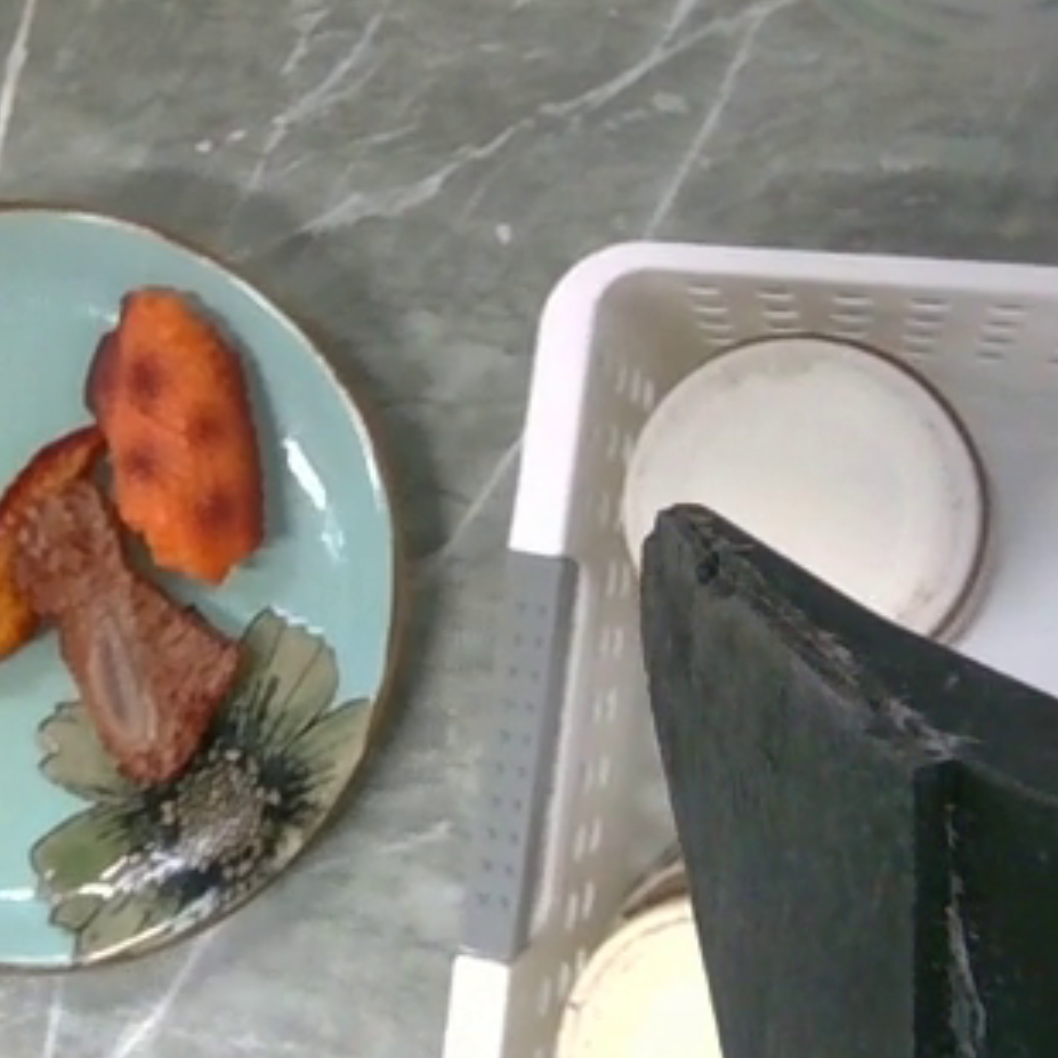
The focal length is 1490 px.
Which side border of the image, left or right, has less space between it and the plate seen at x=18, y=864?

left

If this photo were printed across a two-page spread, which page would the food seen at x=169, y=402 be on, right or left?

left

